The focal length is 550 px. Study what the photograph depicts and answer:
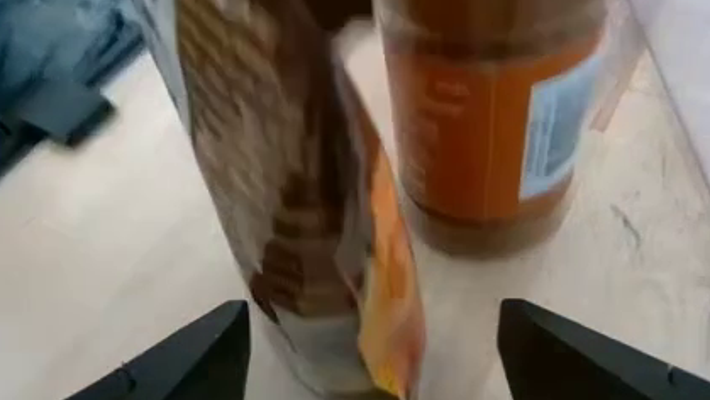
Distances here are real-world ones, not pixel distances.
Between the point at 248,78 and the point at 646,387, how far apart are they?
0.204ft

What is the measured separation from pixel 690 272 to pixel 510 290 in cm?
4.4

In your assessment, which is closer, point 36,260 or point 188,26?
point 188,26

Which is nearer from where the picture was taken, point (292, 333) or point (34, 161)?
point (292, 333)

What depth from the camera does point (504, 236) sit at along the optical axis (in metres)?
0.14

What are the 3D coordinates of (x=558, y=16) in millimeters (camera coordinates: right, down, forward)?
(35, -31, 98)

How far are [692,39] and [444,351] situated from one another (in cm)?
14.6

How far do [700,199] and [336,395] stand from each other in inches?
4.46

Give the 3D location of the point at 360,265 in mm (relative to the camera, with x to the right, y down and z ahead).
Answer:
(1, 10, 86)

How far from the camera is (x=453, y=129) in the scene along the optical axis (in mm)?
115

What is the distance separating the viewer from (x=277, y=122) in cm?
6.8

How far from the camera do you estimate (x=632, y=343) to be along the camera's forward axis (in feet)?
0.43

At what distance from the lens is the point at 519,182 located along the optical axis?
0.13 m

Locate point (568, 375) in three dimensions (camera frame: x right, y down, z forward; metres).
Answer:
(0.032, 0.026, 0.082)

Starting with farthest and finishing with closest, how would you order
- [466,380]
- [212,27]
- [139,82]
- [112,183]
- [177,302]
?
1. [139,82]
2. [112,183]
3. [177,302]
4. [466,380]
5. [212,27]

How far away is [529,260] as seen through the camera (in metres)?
0.15

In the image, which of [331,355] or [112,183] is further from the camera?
[112,183]

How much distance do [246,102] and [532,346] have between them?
6.2 centimetres

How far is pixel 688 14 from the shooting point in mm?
208

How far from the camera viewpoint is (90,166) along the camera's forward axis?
0.21 metres

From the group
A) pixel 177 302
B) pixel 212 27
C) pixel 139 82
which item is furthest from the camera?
pixel 139 82

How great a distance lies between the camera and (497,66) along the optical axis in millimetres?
102
